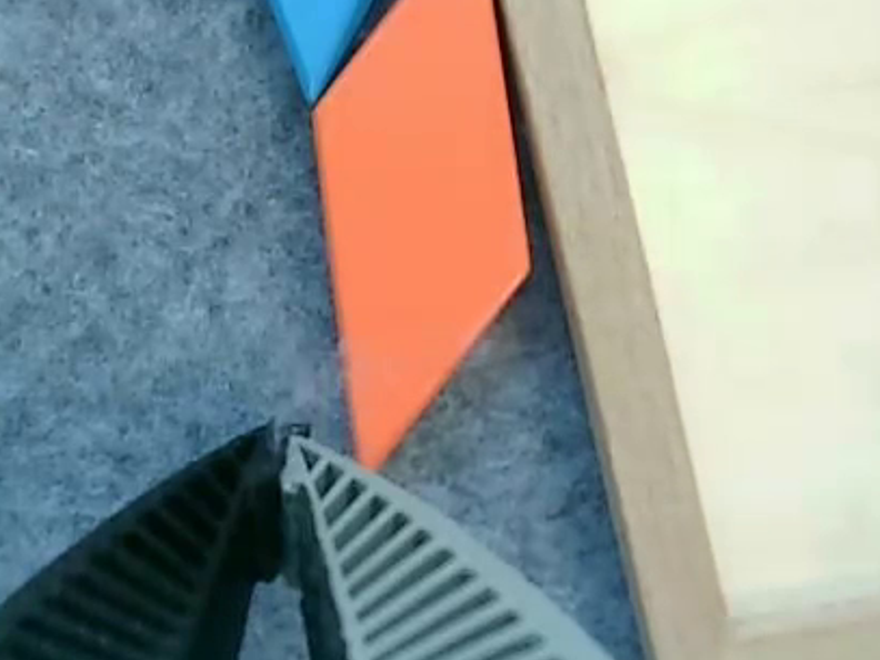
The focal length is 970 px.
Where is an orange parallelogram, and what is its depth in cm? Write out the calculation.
Position in the image: (411, 122)
Endpoints: (324, 202), (515, 177)
Span in pixels = √((515 - 324)² + (202 - 177)²) = 193 px
True span ≈ 2.4 cm
Distance = focal length × true span / span in pixels = 970 × 2.4 / 193 = 12.1 cm
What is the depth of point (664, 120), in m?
0.128
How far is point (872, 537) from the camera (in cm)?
12.0
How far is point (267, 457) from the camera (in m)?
0.118
